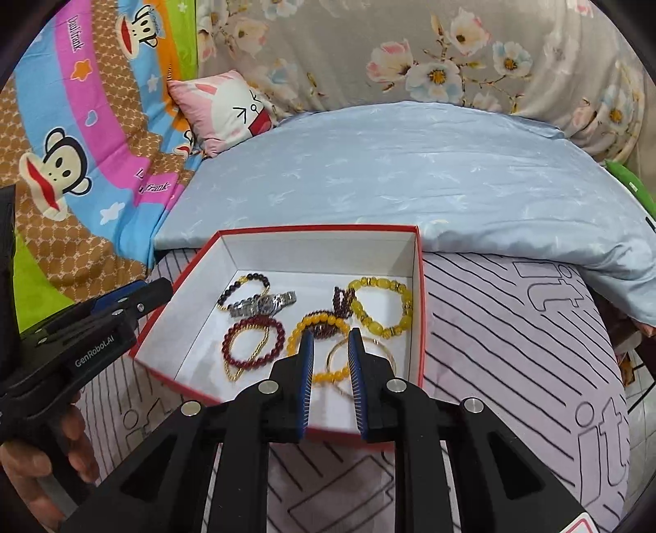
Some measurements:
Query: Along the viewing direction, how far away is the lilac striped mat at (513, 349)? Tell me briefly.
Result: 7.1 inches, roughly.
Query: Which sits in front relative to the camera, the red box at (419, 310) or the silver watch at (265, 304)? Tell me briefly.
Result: The red box sits closer.
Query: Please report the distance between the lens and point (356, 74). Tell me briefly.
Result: It's about 29.0 inches away.
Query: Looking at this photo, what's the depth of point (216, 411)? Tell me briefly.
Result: Roughly 2.7 inches from the viewpoint.
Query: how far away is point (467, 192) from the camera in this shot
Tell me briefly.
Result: Maybe 12.5 inches.
